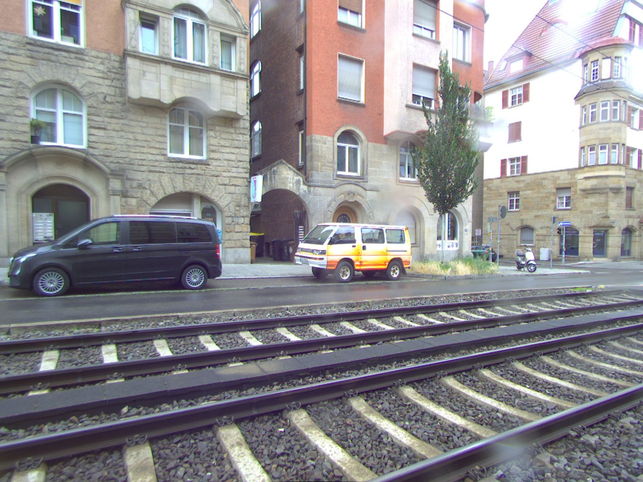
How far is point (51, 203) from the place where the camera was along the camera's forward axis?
13.3m

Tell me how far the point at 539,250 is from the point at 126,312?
35843 mm

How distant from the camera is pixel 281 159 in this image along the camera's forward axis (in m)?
17.0

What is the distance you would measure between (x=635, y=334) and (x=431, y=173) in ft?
34.5

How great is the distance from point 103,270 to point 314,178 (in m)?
10.4

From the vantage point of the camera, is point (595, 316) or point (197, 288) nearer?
point (595, 316)

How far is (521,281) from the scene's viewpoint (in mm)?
14140

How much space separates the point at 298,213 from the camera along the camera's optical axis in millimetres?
17994

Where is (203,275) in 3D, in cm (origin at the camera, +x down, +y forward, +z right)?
(89, 1075, -320)

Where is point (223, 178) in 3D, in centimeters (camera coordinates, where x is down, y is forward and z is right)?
(-239, 1571, -390)

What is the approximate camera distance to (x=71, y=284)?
9.34 meters

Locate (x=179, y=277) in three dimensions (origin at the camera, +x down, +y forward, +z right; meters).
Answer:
(0.94, 10.54, -3.80)

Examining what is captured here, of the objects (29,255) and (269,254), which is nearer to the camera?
(29,255)

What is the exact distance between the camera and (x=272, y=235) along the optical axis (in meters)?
21.6

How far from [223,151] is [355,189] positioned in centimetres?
649

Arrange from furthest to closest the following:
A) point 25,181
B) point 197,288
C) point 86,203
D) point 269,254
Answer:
point 269,254 → point 86,203 → point 25,181 → point 197,288

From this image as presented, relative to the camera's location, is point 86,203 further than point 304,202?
No

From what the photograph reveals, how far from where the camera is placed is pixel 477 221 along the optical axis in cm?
4591

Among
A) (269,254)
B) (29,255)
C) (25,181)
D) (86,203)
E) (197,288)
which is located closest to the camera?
(29,255)

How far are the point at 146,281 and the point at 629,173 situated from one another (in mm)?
38997

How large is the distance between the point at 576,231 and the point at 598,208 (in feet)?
7.65

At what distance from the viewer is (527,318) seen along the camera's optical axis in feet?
26.0

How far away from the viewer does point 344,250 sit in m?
13.2
